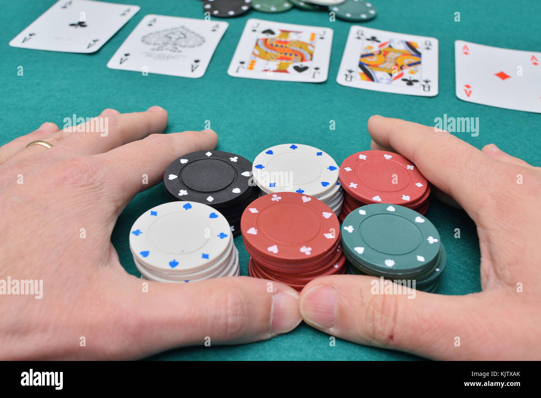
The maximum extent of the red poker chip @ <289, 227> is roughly 1.5 inches.
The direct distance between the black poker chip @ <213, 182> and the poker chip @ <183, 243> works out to 1.7 inches.
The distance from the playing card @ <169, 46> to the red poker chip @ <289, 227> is 8.6 inches.
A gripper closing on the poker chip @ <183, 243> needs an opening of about 1.6 inches.
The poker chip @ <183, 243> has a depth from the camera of 9.3 inches.
